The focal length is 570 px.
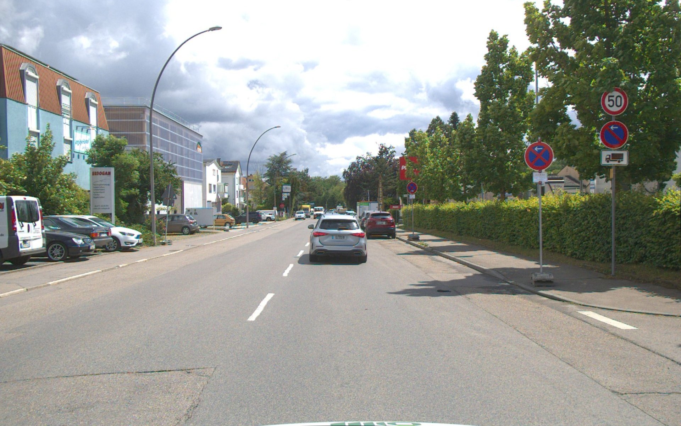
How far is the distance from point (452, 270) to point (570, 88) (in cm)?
536

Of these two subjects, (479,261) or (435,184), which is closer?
(479,261)

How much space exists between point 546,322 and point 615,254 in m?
6.96

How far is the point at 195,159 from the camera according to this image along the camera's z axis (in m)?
79.5

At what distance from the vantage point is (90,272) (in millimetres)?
16257

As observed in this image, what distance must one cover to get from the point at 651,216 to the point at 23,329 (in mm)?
11748

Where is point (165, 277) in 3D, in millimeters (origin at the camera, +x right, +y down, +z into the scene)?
(-4539, 1618, 14363)

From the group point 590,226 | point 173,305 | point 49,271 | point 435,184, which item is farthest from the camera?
point 435,184

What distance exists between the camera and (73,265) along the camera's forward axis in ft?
59.5

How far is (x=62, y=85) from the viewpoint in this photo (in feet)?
131

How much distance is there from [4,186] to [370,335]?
74.0ft

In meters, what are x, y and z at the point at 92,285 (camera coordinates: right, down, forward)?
(-5.97, 1.70, 13.49)

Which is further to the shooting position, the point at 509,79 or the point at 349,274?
the point at 509,79

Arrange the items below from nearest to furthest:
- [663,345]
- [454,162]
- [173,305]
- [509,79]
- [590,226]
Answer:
1. [663,345]
2. [173,305]
3. [590,226]
4. [509,79]
5. [454,162]

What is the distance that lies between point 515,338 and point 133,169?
36876 millimetres

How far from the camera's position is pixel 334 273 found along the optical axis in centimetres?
1457

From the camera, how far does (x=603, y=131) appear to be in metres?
12.8

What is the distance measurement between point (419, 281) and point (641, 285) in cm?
456

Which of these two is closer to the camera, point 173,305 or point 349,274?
point 173,305

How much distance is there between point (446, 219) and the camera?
34.3 m

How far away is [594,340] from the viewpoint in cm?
708

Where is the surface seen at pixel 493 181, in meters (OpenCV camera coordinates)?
(6.05, -1.08, 23.48)

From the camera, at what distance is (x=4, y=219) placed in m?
15.7
